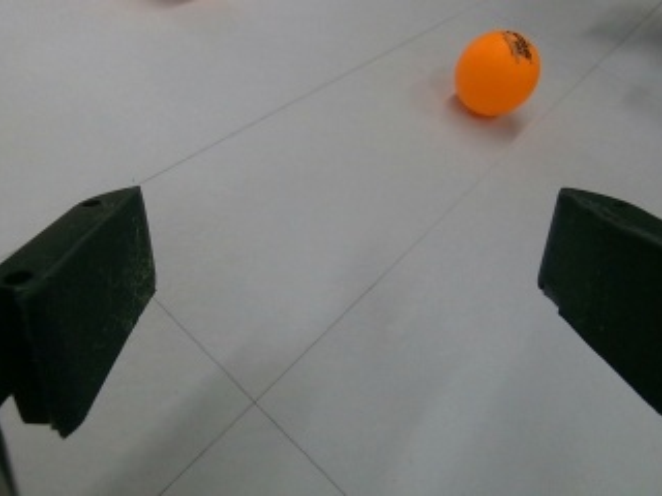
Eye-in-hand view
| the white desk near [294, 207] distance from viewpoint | 17.6 centimetres. |
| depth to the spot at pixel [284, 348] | 14.0 centimetres. |
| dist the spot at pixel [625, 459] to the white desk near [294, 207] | 13.8 centimetres. |
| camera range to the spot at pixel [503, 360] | 15.3 centimetres. |
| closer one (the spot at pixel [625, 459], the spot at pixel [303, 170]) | The spot at pixel [625, 459]. |
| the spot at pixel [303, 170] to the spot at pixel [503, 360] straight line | 10.6 centimetres. |
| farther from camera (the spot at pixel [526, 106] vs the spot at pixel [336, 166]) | The spot at pixel [526, 106]. |
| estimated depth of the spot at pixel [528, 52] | 21.0 centimetres. |
